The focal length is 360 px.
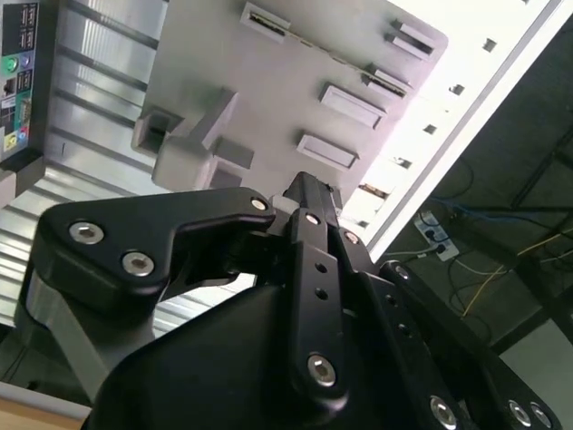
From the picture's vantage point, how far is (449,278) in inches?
58.56

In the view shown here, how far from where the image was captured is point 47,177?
376 mm

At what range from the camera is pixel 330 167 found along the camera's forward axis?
0.35 meters

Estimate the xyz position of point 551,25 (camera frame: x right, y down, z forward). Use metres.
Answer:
(0.212, -0.151, 0.285)

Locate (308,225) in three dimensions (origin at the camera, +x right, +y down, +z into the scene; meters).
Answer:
(0.007, 0.003, 0.120)

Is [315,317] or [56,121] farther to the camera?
[56,121]

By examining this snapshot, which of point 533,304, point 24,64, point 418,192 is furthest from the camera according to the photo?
point 533,304

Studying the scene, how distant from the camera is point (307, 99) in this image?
0.32 metres

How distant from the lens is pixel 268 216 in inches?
4.54

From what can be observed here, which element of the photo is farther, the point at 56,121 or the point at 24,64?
the point at 56,121

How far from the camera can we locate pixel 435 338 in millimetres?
104

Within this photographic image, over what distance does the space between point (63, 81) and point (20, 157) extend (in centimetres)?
8.1

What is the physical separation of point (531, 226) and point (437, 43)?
4.309 feet

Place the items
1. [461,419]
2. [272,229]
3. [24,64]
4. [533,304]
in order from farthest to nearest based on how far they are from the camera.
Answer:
[533,304] → [24,64] → [272,229] → [461,419]

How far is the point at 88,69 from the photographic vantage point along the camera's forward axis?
315 millimetres

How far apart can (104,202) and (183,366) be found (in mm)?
44

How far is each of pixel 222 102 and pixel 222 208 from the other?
0.21 m

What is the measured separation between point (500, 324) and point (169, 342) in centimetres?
193.6

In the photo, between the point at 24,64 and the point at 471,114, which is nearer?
the point at 24,64

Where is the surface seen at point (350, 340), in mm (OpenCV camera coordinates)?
(16, 31, 88)

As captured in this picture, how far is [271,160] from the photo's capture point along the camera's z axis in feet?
1.14

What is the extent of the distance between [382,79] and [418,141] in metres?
0.09

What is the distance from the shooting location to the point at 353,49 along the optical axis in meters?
0.29
